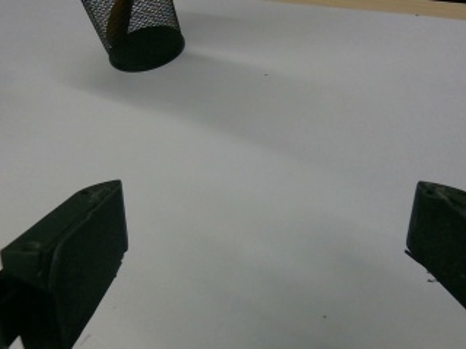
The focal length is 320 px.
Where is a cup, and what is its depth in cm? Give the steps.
Pixel: (137, 34)
Opposite edges: (99, 35), (181, 35)
Size in pixels = 181 − 99 = 82 px
Physical size ≈ 7.7 cm
Depth = focal length × physical size / size in pixels = 320 × 7.7 / 82 = 30.0 cm
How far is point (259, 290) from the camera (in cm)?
16.8
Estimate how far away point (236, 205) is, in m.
0.20
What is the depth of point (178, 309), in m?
0.17
